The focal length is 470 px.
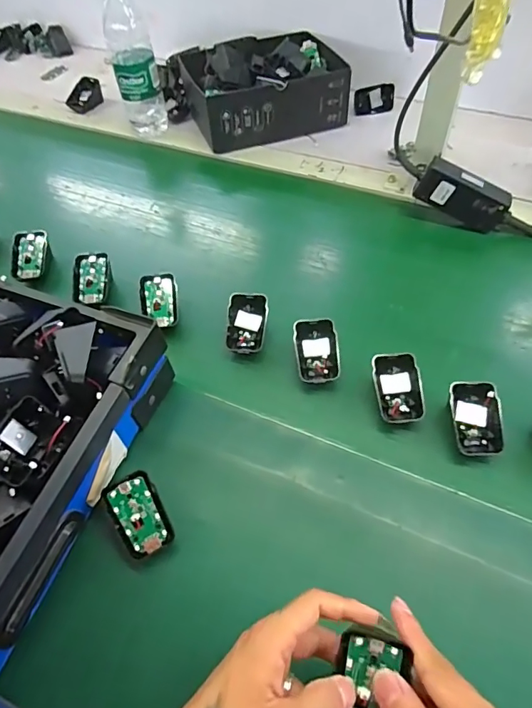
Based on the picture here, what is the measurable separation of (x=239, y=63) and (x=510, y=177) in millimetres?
471

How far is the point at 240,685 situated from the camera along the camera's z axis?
26.4 cm

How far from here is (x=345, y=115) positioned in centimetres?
78.9

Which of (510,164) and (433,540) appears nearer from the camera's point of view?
(433,540)

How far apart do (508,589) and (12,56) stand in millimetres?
1347

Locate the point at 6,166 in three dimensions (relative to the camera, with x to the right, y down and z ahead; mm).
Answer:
(-818, -593, 1481)

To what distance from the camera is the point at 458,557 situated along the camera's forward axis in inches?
15.62

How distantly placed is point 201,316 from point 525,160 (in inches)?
22.33

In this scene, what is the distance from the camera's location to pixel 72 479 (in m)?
0.382

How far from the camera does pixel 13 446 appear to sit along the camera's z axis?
0.393 meters

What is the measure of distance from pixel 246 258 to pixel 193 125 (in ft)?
1.204

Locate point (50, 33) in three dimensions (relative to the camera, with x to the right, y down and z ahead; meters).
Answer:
(-0.486, -0.727, 1.062)

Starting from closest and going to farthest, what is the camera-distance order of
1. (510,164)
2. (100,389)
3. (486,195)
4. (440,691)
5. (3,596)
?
(440,691) < (3,596) < (100,389) < (486,195) < (510,164)

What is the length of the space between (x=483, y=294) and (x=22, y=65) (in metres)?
1.088

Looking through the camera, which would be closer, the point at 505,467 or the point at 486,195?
the point at 505,467

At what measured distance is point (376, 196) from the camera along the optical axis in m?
0.698

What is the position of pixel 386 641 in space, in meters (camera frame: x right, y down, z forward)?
(0.074, 0.177, 0.288)

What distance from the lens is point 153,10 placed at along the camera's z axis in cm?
92.4

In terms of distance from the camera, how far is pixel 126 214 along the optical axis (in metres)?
0.708

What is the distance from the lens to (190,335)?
1.848ft

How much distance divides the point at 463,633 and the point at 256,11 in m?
1.079

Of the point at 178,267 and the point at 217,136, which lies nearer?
the point at 178,267

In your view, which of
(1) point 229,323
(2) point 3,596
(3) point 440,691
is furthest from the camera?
(1) point 229,323
